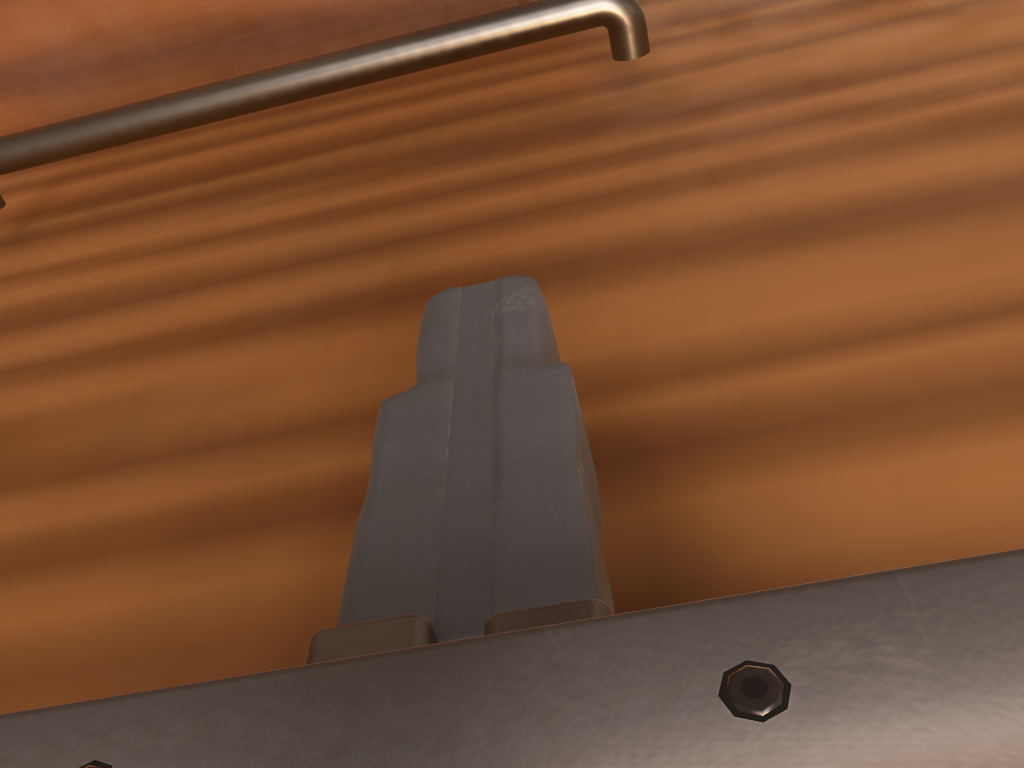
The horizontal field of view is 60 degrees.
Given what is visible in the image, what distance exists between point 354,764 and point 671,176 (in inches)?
10.42

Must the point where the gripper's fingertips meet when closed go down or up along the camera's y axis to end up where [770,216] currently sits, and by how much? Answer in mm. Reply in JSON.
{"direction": "up", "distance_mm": 40}

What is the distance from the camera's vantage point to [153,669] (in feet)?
0.568

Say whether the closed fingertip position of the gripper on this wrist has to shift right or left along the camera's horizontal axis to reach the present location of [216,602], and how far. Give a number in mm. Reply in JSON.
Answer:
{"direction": "left", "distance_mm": 58}

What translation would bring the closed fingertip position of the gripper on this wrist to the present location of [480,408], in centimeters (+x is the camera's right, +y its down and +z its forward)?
(-0.1, 1.3, -3.6)

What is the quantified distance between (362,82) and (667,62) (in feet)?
0.449

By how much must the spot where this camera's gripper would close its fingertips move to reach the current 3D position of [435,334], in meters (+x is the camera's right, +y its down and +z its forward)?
(-0.009, 0.002, -0.018)

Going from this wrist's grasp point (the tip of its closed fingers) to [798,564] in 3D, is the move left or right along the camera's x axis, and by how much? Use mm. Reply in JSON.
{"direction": "right", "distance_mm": 54}

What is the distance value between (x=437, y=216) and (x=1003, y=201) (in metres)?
0.179

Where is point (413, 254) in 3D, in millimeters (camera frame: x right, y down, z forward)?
(-33, -44, 298)

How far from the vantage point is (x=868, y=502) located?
16.5 cm

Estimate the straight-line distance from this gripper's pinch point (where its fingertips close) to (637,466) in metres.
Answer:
0.052

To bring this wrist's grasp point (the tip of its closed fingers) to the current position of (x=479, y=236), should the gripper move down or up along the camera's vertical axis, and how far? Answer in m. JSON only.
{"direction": "up", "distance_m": 0.040}

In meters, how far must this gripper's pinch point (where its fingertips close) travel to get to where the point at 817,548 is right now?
0.070

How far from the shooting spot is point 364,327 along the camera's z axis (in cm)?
26.5

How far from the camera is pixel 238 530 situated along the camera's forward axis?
201 millimetres

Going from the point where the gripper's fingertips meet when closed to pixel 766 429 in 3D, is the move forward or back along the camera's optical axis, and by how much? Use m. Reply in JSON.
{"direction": "forward", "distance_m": 0.033}

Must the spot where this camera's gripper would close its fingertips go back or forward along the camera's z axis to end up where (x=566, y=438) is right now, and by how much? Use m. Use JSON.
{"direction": "back", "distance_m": 0.046}

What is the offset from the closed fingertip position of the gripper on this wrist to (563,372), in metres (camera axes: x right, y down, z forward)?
(0.010, 0.008, -0.034)

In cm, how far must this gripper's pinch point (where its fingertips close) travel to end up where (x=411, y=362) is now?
9.2
